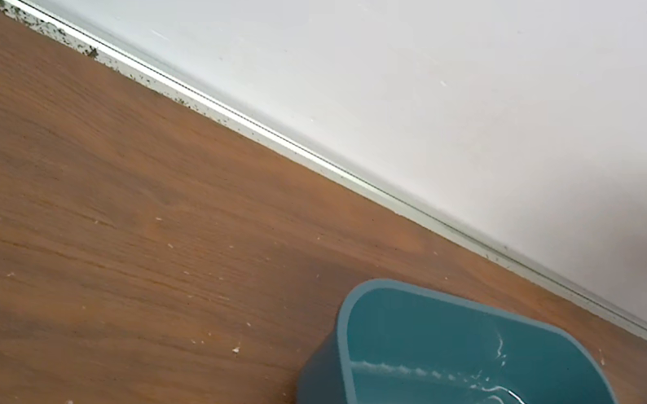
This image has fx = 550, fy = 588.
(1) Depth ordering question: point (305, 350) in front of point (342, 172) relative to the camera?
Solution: yes
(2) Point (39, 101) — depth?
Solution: approx. 33.9 centimetres
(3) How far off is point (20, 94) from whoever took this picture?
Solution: approx. 33.5 centimetres
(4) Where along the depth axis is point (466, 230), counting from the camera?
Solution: approx. 54.2 centimetres
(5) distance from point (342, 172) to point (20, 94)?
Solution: approx. 23.9 centimetres
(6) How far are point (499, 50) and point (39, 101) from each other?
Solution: approx. 30.9 centimetres
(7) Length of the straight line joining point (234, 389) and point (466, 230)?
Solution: approx. 32.5 centimetres
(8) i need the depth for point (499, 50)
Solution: approx. 43.1 centimetres
